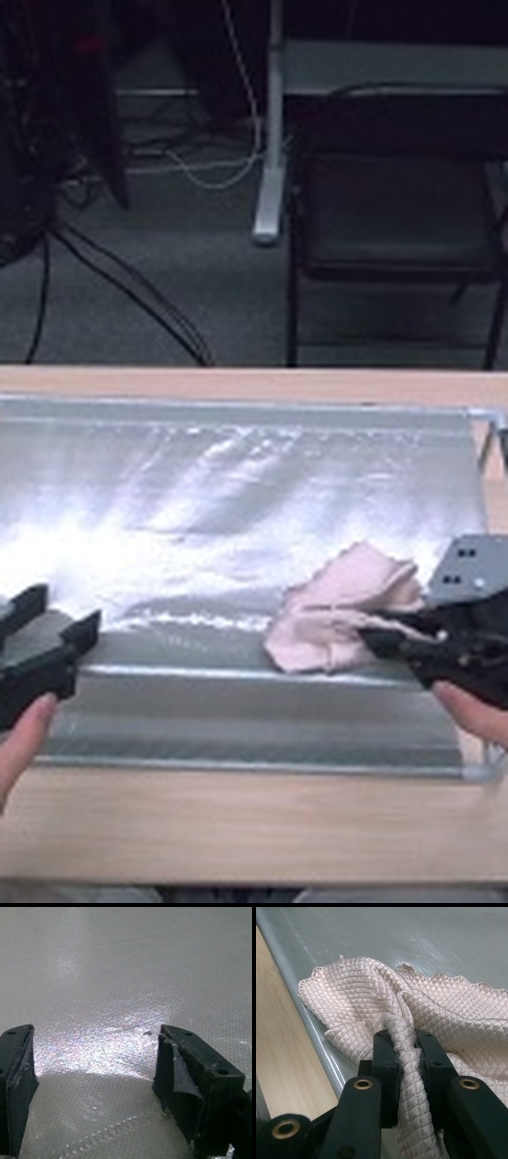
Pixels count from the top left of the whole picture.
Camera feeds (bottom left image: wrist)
| true distance pixel [102, 994] to pixel [99, 998] (millimeters) | 5 |
| est. distance pixel [132, 1040] to pixel [192, 907] (millimeters) | 215 |
| d(pixel [37, 909], pixel [2, 1108]) (millimeters) | 272 |
| pixel [37, 909] z distance from camera (millimeters) | 288 |
| pixel [132, 1040] z-depth (millimeters) | 178 |
